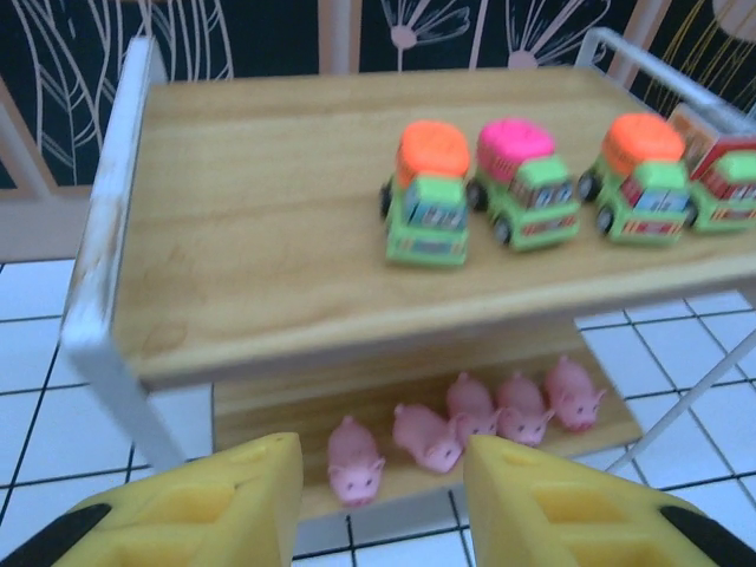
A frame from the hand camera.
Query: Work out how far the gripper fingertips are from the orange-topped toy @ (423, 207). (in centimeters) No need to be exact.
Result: About 9 centimeters.
